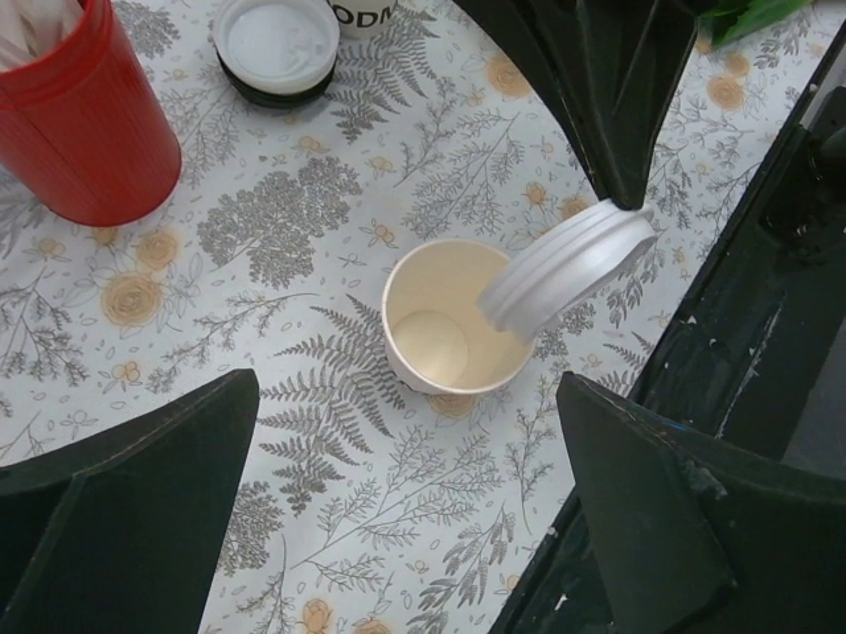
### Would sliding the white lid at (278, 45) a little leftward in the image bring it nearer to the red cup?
yes

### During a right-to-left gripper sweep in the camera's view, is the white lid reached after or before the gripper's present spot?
after

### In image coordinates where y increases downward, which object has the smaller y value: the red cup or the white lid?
the white lid

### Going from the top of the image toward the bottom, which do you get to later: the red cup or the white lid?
the red cup

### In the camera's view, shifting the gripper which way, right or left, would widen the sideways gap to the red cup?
right

